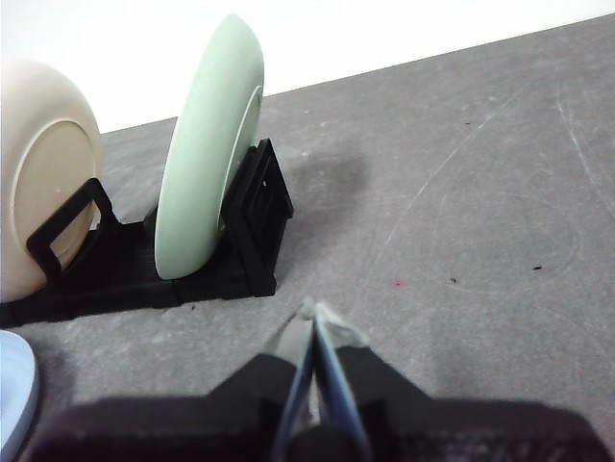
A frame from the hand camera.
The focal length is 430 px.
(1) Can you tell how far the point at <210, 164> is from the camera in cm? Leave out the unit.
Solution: 24.8
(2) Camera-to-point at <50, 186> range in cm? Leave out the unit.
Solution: 34.7
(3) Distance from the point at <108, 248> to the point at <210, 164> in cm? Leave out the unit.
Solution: 23.2
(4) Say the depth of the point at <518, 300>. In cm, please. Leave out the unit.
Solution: 26.4
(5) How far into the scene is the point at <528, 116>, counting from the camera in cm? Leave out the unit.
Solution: 44.9
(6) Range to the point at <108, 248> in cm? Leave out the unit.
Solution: 42.3
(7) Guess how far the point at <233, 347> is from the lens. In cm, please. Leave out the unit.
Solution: 29.3
